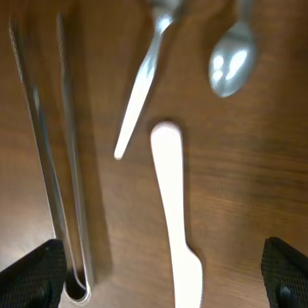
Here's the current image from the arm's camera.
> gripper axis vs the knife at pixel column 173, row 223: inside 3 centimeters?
No.
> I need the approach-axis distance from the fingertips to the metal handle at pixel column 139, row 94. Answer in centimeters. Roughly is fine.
Approx. 14 centimeters.
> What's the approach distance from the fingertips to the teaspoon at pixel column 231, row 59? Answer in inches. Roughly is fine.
Approx. 5 inches.
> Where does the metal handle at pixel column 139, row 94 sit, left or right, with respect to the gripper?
Left.
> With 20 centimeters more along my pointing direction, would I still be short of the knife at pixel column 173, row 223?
No.
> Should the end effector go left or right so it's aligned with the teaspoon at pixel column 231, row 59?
Right.
